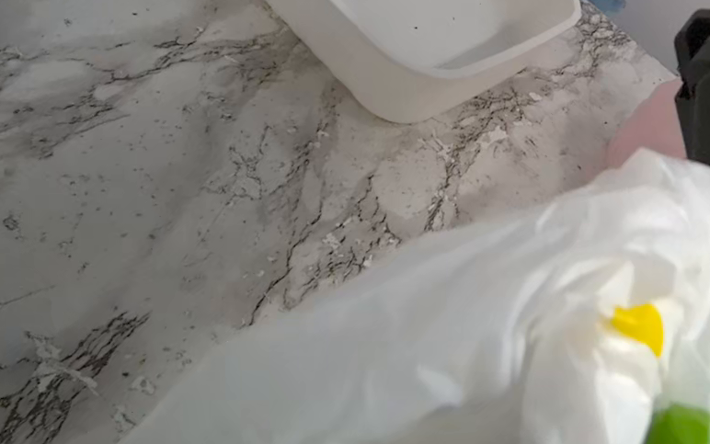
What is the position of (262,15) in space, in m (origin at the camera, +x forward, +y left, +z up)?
(0.497, 0.065, 0.146)

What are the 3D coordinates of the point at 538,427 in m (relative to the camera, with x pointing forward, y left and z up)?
(0.070, -0.020, -0.021)

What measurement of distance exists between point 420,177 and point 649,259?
1.237 ft

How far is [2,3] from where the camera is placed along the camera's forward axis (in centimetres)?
43.9

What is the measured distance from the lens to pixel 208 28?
0.474 m

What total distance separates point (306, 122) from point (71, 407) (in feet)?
0.645

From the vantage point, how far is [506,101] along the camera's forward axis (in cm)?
53.3

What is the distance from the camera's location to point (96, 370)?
349 millimetres

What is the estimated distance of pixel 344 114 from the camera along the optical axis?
1.542 feet

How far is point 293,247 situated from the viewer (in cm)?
40.5

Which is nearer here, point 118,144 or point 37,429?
point 37,429

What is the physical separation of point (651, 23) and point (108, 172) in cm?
61.5

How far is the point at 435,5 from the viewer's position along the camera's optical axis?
56.6 centimetres

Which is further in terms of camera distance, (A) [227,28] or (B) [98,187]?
(A) [227,28]

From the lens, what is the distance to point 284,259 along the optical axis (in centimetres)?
40.1

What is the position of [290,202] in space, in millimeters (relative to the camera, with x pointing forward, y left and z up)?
(420, 35, 13)

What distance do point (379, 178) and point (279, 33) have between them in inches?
5.23

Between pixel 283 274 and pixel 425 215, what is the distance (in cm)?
10.2

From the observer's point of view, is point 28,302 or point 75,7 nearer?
point 28,302

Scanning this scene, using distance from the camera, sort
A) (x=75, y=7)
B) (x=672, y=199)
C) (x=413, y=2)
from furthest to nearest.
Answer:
(x=413, y=2), (x=75, y=7), (x=672, y=199)

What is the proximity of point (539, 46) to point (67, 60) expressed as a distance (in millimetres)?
306

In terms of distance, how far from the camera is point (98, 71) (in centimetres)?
43.3

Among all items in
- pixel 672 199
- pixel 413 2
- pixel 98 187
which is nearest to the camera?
pixel 672 199
